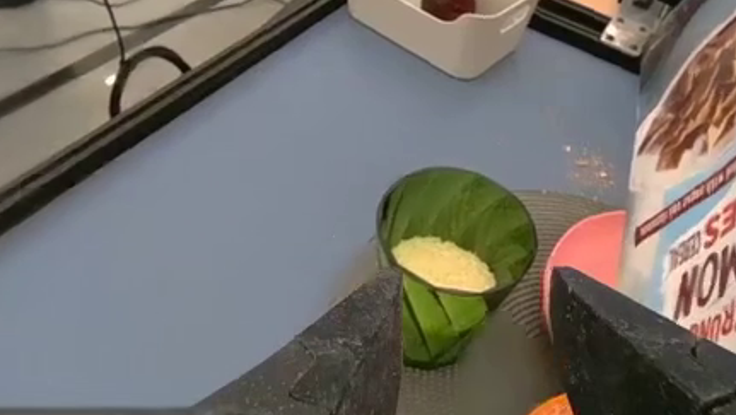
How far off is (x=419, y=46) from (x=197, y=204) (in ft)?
0.967

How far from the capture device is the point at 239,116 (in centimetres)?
52.1

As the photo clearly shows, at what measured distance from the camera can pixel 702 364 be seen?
6.2 cm

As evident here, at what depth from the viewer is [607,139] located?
1.796 feet

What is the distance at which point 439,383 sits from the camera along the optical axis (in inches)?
14.22

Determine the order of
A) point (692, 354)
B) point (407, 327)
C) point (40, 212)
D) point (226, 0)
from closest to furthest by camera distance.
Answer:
point (692, 354)
point (407, 327)
point (40, 212)
point (226, 0)

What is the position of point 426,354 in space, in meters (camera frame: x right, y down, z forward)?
(0.037, 0.091, 0.342)

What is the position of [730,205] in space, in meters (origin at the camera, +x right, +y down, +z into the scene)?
(0.144, -0.001, 0.203)

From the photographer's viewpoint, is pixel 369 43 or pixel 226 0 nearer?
pixel 369 43

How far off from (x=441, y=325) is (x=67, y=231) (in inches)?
11.21

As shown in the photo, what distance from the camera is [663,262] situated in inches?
9.52

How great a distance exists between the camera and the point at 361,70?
0.583 metres

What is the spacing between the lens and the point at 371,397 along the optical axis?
0.240ft

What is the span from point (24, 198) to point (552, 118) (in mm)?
467

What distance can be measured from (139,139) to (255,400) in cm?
47.2

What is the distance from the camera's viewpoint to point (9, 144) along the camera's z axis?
1593mm

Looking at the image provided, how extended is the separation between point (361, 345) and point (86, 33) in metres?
2.165

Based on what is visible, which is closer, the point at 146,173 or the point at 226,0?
the point at 146,173

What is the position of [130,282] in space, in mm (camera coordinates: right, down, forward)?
(-161, 51, 400)

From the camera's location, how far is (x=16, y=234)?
0.420 meters

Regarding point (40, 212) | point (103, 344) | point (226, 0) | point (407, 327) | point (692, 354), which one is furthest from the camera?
point (226, 0)

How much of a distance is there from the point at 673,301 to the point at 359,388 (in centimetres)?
20.0

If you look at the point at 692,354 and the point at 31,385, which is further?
the point at 31,385
